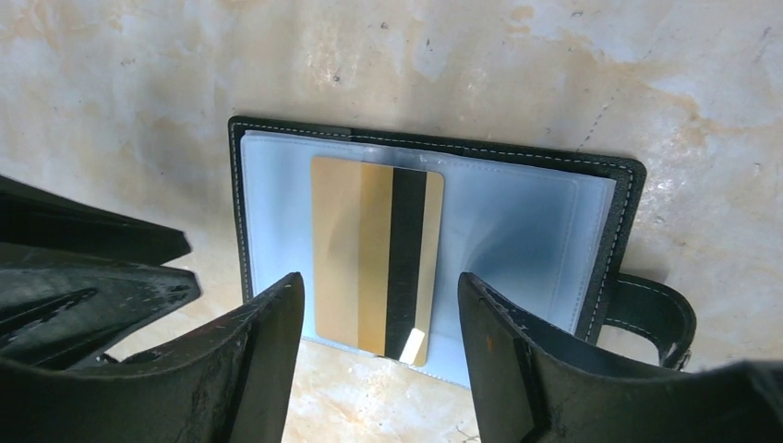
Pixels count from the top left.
how much further forward from the fingertips to the gold card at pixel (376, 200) About 1.1 inches
Robot, how far forward along the gripper's axis is the card holder at pixel (539, 203) from your fingertips? About 0.6 inches
pointing line of jaws within 1.9 inches of the card holder at pixel (539, 203) No
